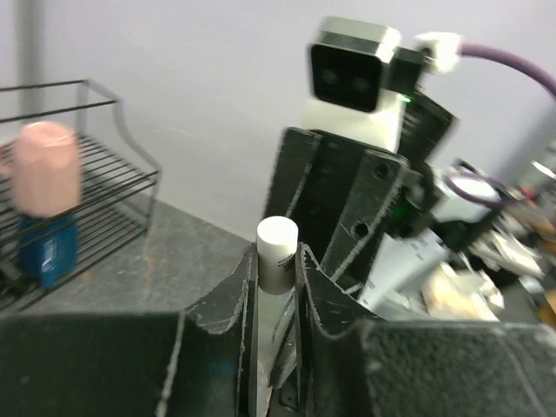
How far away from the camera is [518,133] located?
0.656 metres

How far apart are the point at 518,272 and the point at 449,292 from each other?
24.91 inches

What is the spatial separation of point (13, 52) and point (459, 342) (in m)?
0.944

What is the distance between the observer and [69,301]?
21.12 inches

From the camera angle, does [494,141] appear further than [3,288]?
Yes

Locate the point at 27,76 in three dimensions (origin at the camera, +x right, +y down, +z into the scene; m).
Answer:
(-0.562, -0.292, 0.739)

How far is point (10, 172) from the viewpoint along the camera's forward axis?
0.445 metres

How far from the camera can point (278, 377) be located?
0.468 ft

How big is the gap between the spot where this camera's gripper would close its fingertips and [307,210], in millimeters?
60

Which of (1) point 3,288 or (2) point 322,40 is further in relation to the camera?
(1) point 3,288

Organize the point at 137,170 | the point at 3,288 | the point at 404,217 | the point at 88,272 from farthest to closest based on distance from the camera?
the point at 137,170 > the point at 88,272 > the point at 3,288 > the point at 404,217

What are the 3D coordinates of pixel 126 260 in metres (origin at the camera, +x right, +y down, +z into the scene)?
(-0.297, 0.095, 0.641)

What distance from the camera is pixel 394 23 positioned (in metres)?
0.592

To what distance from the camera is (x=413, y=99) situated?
239 millimetres

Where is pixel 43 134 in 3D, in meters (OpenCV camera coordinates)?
(-0.309, -0.097, 0.434)

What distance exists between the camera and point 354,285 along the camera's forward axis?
0.633 feet

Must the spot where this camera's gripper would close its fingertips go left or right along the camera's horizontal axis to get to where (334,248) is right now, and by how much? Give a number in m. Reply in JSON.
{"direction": "right", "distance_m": 0.027}

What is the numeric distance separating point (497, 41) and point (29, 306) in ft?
2.860

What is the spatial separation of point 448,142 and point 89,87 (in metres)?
0.780

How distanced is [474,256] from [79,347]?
148.1 cm

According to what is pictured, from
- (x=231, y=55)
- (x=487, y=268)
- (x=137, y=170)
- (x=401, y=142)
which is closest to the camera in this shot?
(x=401, y=142)

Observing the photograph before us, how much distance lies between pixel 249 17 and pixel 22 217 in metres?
0.501

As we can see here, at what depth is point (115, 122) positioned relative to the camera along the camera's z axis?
30.68 inches

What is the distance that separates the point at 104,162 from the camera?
833 millimetres

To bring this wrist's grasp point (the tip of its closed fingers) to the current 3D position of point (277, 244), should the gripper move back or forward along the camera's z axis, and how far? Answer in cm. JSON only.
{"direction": "back", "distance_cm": 2.8}

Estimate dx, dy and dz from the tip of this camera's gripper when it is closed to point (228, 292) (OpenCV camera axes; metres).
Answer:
(-0.013, 0.004, -0.056)
